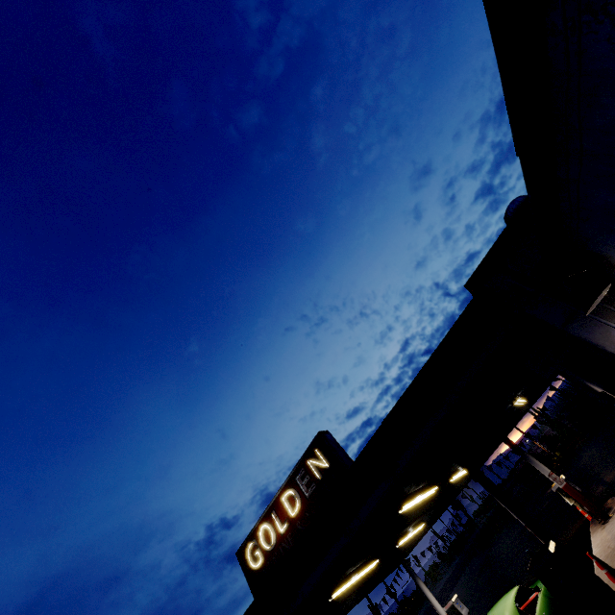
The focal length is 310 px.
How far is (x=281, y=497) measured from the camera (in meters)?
9.70

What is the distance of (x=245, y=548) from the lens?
33.3 feet

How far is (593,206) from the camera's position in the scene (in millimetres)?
3057

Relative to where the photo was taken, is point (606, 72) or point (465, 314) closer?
point (606, 72)

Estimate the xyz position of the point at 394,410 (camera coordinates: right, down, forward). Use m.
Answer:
(1.67, 1.98, 5.89)

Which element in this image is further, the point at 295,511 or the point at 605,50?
the point at 295,511

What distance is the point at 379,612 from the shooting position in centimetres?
4866

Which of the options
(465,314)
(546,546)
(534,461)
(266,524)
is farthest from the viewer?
(534,461)

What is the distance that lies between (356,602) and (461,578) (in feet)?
85.4

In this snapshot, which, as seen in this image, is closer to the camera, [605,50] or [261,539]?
[605,50]

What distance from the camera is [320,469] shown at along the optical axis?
9.04 m

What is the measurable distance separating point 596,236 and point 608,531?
39.3ft

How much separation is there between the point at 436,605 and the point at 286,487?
32.3 feet

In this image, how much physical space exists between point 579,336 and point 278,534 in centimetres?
956

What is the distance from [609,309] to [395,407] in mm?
3558

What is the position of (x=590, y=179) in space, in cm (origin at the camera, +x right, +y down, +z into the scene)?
(251, -114, 273)

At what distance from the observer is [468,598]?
2131cm

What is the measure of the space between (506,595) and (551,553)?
287cm

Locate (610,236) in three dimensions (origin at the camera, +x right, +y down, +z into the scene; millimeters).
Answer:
(3335, -777, 3383)

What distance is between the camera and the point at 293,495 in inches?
371

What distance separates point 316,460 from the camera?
9.19 meters

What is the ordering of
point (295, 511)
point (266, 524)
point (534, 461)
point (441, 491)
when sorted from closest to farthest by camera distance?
1. point (295, 511)
2. point (266, 524)
3. point (534, 461)
4. point (441, 491)

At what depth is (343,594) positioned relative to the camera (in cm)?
1112
